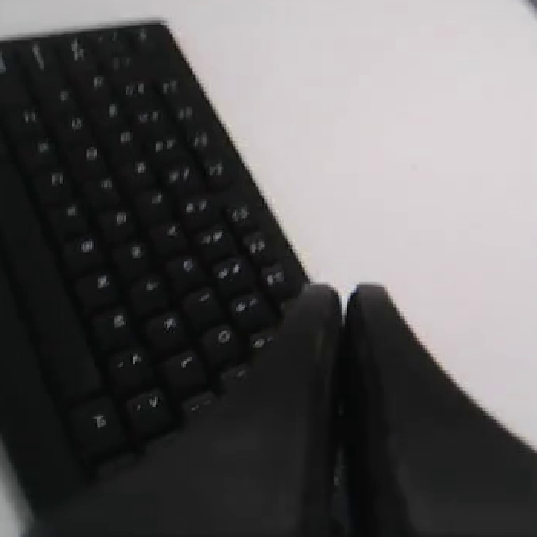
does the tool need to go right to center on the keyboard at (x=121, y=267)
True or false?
false

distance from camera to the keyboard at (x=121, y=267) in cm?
33.6

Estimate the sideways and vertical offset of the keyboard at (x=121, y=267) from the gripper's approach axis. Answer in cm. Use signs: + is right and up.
(-9.3, -8.5)

